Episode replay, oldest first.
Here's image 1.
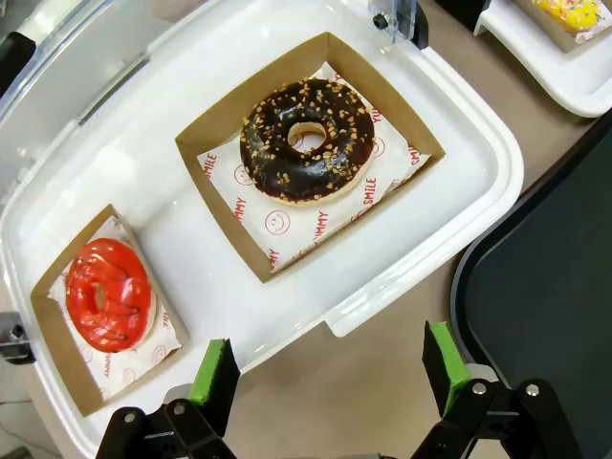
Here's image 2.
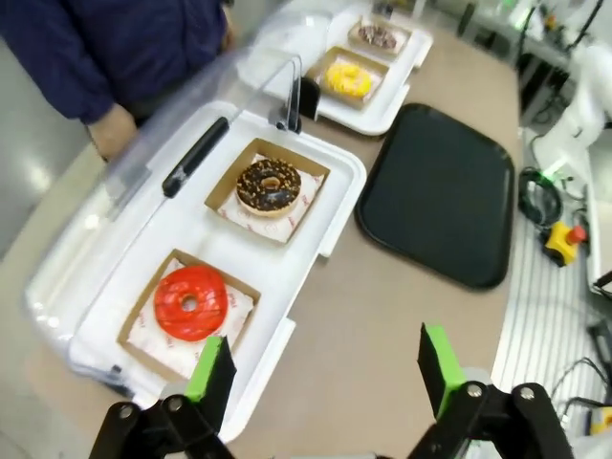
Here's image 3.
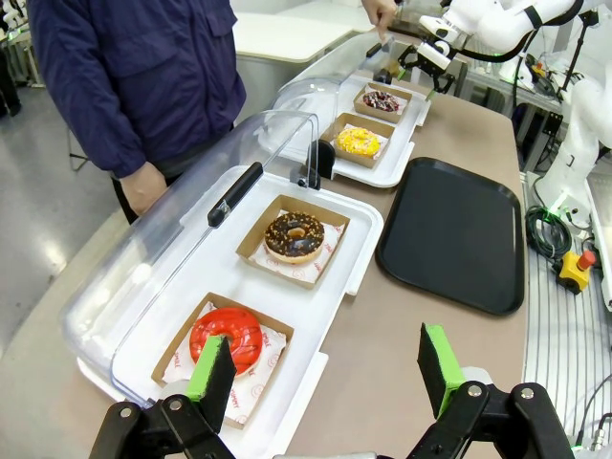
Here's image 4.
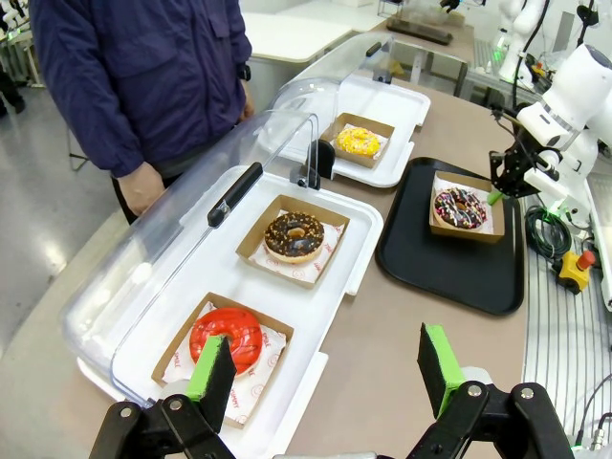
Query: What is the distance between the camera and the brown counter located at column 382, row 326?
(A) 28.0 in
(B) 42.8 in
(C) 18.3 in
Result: (C)
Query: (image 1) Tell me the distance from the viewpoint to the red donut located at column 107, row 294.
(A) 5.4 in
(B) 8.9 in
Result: (B)
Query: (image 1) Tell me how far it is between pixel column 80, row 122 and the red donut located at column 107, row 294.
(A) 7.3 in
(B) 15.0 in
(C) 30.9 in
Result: (A)
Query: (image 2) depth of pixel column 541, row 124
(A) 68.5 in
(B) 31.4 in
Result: (A)
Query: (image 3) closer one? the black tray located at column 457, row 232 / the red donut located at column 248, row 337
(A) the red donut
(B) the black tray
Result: (A)
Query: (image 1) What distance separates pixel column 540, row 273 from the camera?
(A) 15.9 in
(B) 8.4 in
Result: (B)
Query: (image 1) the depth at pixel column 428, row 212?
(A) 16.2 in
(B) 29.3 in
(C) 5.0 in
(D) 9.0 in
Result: (D)
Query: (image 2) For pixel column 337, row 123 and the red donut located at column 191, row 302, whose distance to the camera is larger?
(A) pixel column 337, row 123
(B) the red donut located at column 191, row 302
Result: (A)
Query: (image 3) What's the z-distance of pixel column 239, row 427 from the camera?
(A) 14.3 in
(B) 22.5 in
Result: (A)
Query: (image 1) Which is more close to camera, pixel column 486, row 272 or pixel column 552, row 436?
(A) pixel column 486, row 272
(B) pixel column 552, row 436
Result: (B)
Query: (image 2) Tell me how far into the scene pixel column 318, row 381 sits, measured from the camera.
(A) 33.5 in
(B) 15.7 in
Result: (B)
